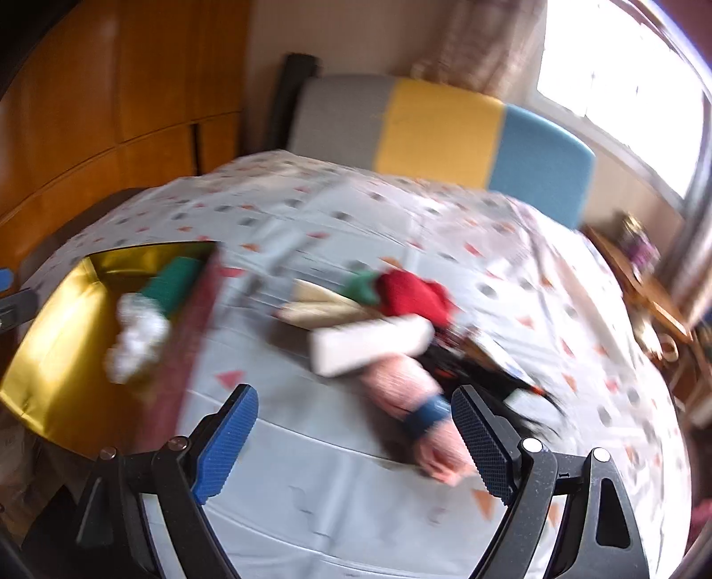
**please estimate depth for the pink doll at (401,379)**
221 millimeters

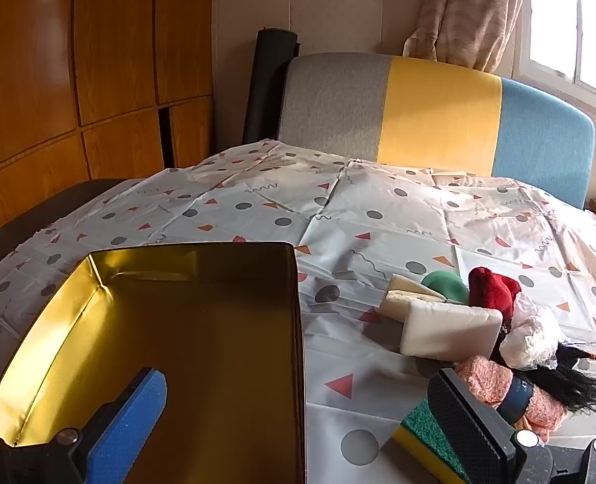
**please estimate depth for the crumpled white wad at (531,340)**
213 millimeters

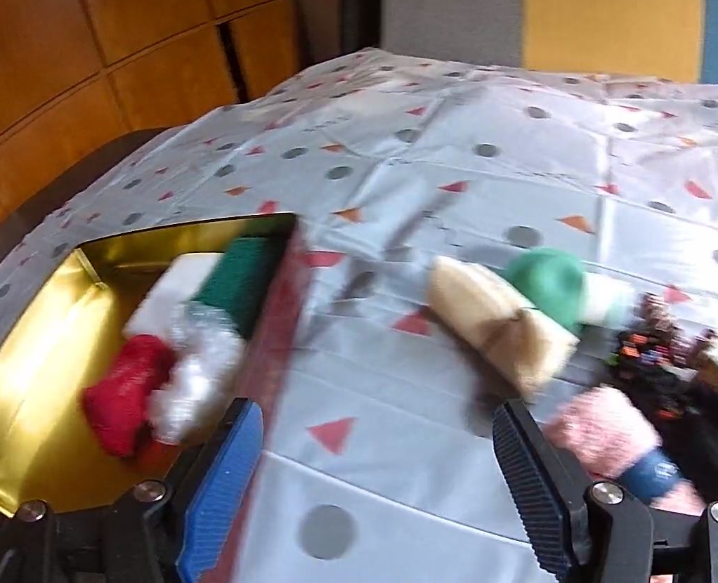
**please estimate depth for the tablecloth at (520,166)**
446 millimeters

